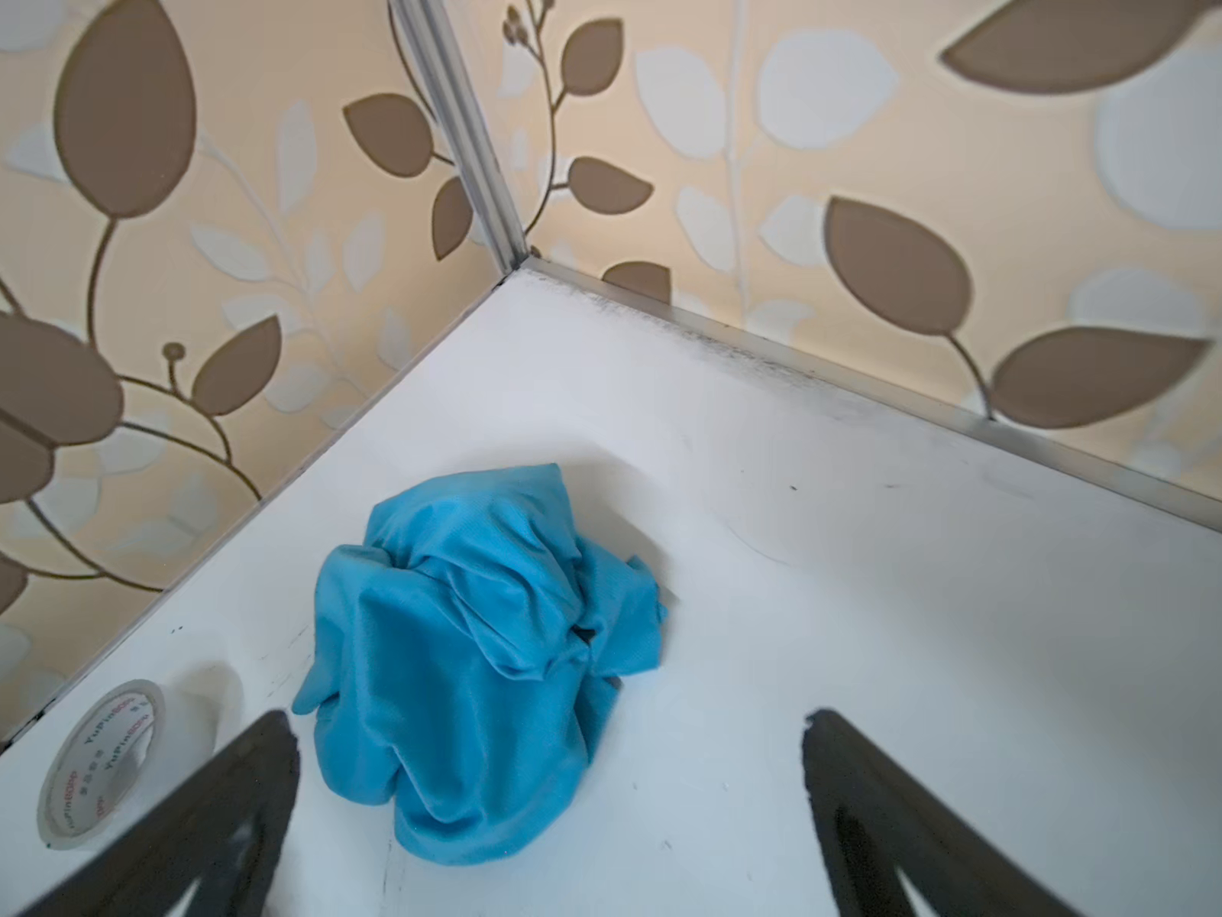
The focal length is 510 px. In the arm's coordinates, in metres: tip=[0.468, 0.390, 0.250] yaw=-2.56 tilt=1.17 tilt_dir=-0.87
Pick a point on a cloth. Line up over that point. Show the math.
Cloth: pixel (484, 622)
Where the gripper would land: (658, 841)
Error right in the image ≈ -0.081 m
Error up in the image ≈ 0.095 m
Image right, in the arm's axes = (cos(yaw), sin(yaw)) = (cos(-2.56), sin(-2.56)) = (-0.836, -0.549)
Image up, in the arm's axes = (-sin(yaw), cos(yaw)) = (0.549, -0.836)
Move = error right × image right + error up × image up = -0.081 × (-0.836, -0.549) + 0.095 × (0.549, -0.836) = (0.120, -0.035) m
New position = tip + move = (0.468, 0.390) + (0.120, -0.035) = (0.588, 0.355) m
Distance to move = √(0.120² + (-0.035)²) = 0.125 m
Lined up before the move (within 0.02 m)? 0.125 ≥ 0.02, so no
